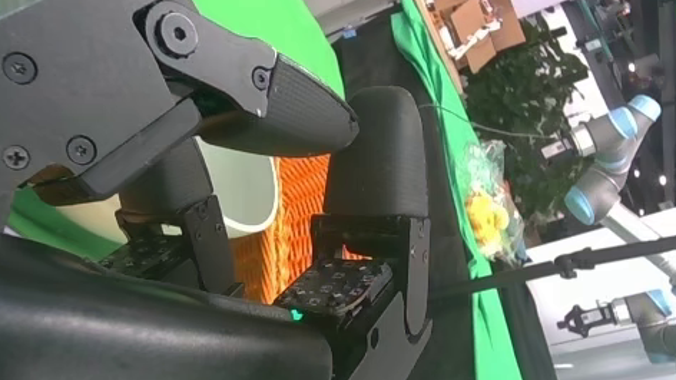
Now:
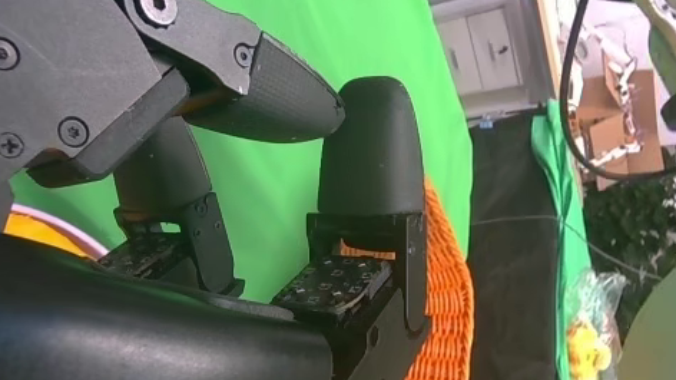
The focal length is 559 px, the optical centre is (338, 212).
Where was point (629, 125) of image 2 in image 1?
[485, 5]
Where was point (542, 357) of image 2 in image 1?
[448, 232]
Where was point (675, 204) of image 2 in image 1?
[546, 71]
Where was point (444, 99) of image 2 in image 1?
[293, 13]
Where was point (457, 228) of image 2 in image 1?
hidden
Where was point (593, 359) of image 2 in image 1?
[493, 221]
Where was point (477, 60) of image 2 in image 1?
out of view
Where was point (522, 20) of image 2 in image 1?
out of view
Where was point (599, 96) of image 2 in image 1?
out of view
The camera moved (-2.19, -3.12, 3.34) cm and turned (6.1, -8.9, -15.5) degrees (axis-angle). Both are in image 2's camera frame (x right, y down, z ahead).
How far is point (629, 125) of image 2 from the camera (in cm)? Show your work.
Same point in image 1: (485, 5)
Lens distortion: small
Without the rotation = (485, 5) rotated by (-6.1, 8.9, 15.5) degrees = (620, 119)
Shift in x = 620 − 629 = -9 px, too small to triangulate
Estimated depth ≈ 230.3 cm
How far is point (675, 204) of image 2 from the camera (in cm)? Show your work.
Same point in image 1: (546, 71)
Lens distortion: small
Without the rotation = (546, 71) rotated by (-6.1, 8.9, 15.5) degrees = (671, 200)
Shift in x = 671 − 675 = -4 px, too small to triangulate
Estimated depth ≈ 415.9 cm
